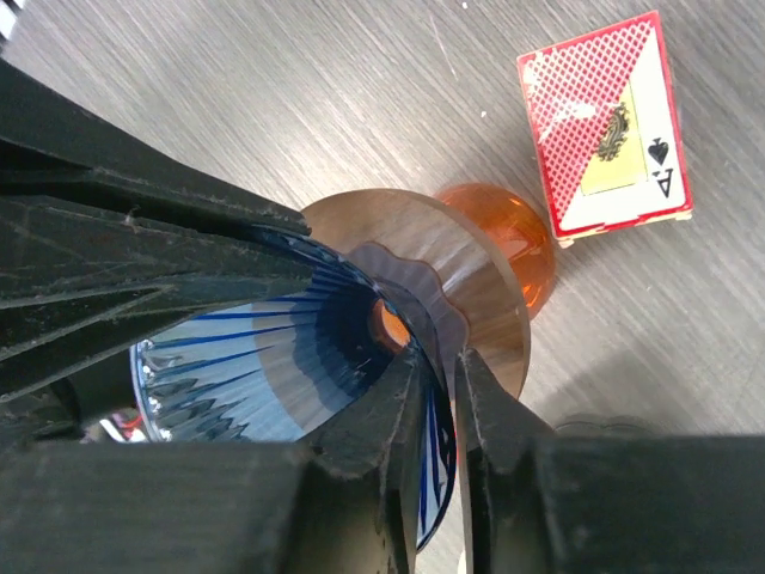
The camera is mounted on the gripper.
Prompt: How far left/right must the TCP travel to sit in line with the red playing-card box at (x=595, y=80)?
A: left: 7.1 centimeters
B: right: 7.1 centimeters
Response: B

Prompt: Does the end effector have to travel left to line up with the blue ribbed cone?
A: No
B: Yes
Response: B

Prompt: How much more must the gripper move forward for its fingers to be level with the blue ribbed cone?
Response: 0.7 centimeters.

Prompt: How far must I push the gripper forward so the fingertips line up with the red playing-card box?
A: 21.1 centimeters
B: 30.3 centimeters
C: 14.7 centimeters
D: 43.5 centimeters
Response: C

